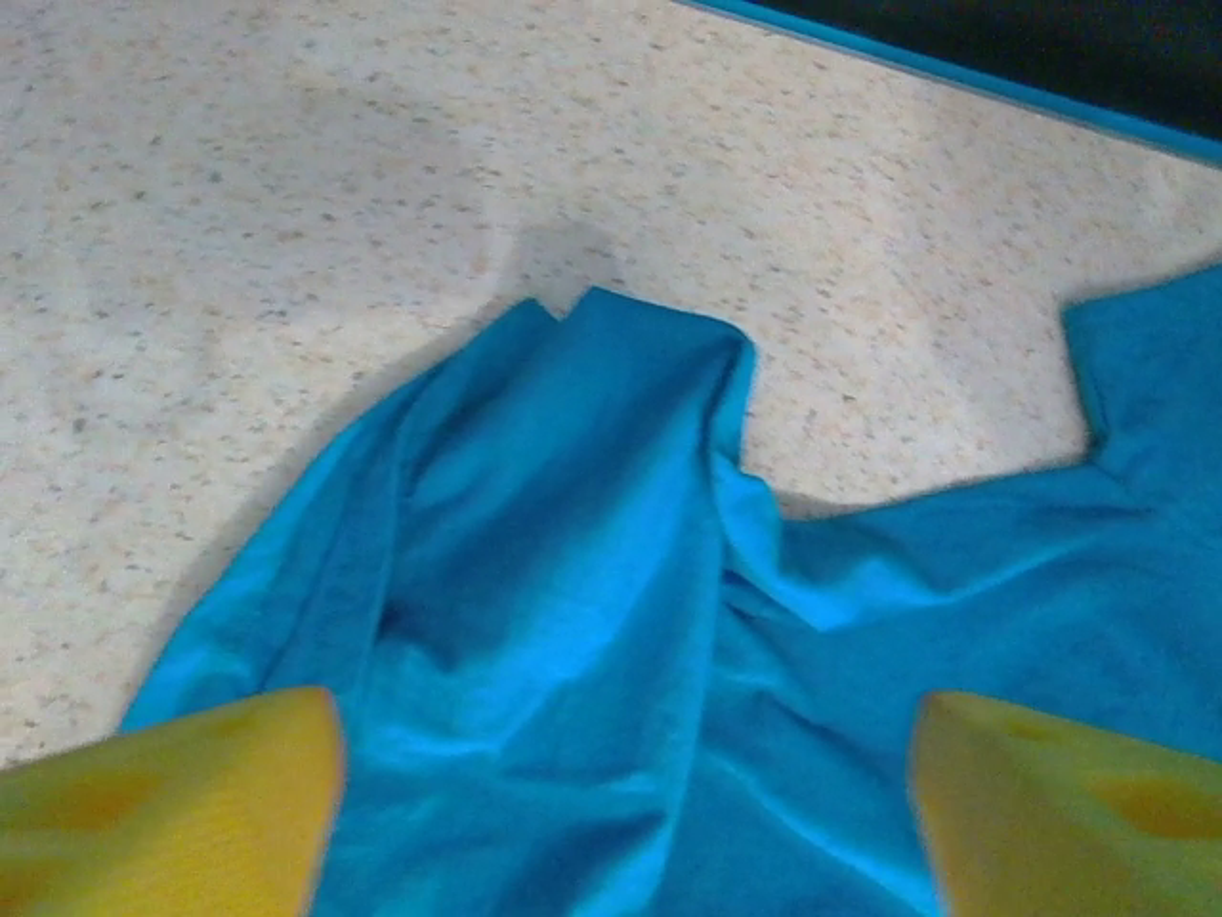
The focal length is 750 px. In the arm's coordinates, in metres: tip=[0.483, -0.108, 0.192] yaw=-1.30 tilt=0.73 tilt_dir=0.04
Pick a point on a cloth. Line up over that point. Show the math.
Cloth: at (631, 692)
Where the gripper would land: (528, 672)
Offset right in the picture ≈ 0.035 m
Offset up in the picture ≈ -0.007 m
Picture right, in the arm's axes = (cos(yaw), sin(yaw)) = (cos(-1.30), sin(-1.30)) = (0.267, -0.964)
Picture up, in the arm's axes = (-sin(yaw), cos(yaw)) = (0.964, 0.267)
Move = offset right × picture right + offset up × picture up = 0.035 × (0.267, -0.964) + (-0.007) × (0.964, 0.267) = (0.003, -0.036) m
Target = tip + move = (0.483, -0.108) + (0.003, -0.036) = (0.486, -0.144) m
Length of the move = √(0.003² + (-0.036)²) = 0.036 m
Already lined up (within 0.02 m)? 0.036 ≥ 0.02, so no
